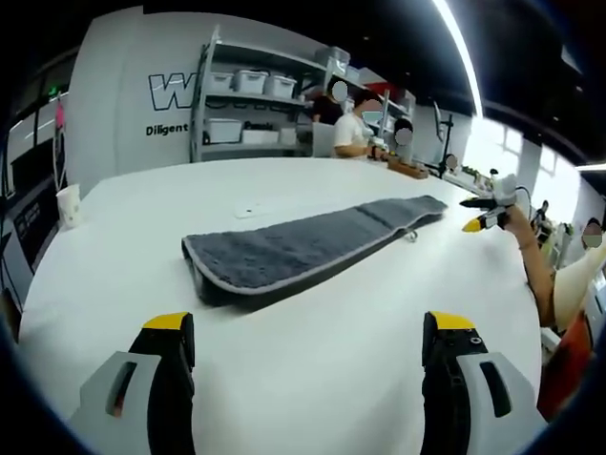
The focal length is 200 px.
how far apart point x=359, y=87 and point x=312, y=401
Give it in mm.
approx 3308 millimeters

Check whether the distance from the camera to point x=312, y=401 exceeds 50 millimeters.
yes

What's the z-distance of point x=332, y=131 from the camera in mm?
It's roughly 1689 millimeters from the lens.

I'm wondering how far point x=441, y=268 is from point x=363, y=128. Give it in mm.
Around 1505 millimeters.

